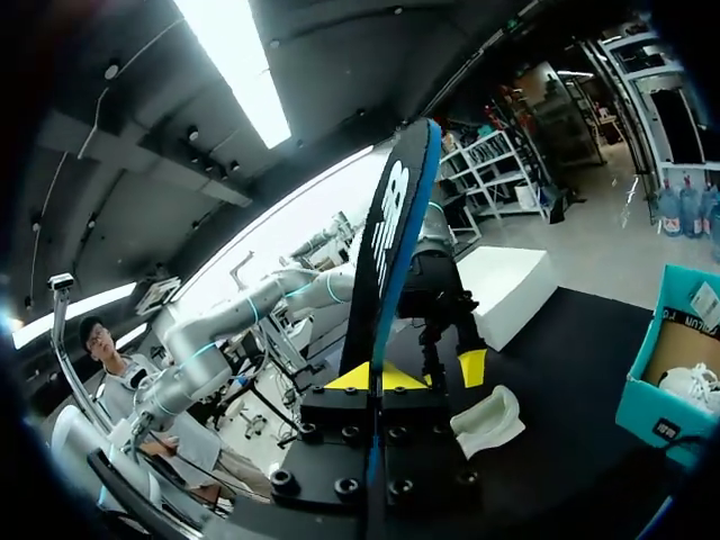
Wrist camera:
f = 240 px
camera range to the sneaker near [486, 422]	0.4 m.
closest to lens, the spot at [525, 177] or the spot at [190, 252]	The spot at [525, 177].
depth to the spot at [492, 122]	2.4 m.
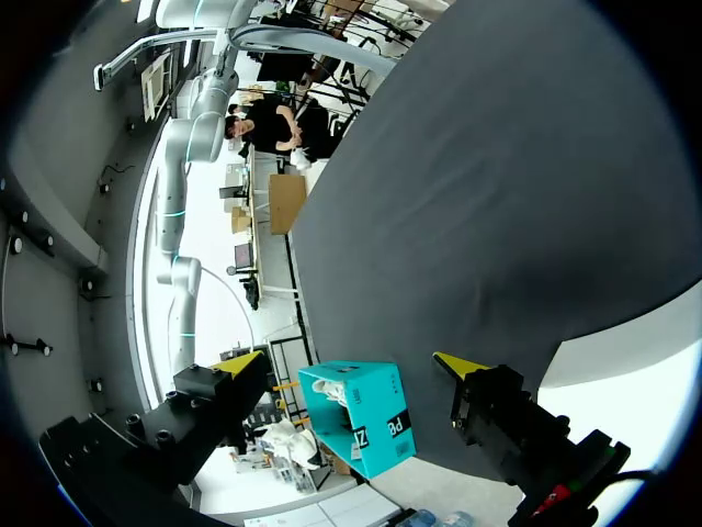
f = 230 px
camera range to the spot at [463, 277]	0.4 m.
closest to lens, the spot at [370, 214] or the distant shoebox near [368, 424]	The distant shoebox near [368, 424].
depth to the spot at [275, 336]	3.2 m.
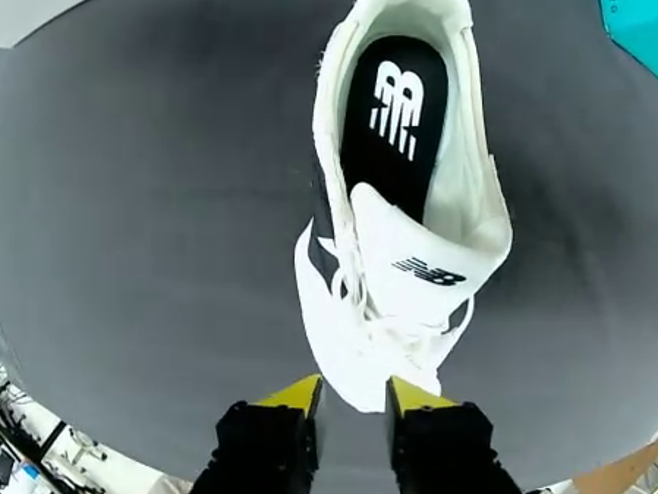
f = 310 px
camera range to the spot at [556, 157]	0.2 m.
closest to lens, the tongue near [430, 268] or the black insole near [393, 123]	The tongue.
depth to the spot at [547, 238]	0.2 m.
